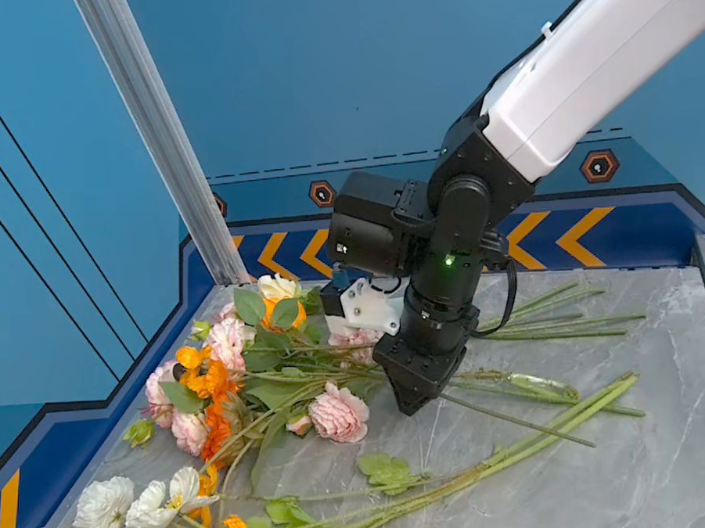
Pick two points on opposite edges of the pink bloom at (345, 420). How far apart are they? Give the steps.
Physical span ≈ 6.4 cm
Opposite edges: (316, 398), (365, 435)
Span in pixels = √((365 − 316)² + (435 − 398)²) = 61 px
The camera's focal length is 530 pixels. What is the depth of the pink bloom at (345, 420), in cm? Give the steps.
Distance = focal length × physical span ÷ span in pixels = 530 × 6.4 ÷ 61 = 55.6 cm
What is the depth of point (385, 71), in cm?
66.6
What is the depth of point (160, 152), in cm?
79.0
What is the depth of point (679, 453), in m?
0.487
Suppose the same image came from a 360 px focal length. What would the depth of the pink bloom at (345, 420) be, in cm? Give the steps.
Distance = focal length × physical span ÷ span in pixels = 360 × 6.4 ÷ 61 = 37.8 cm
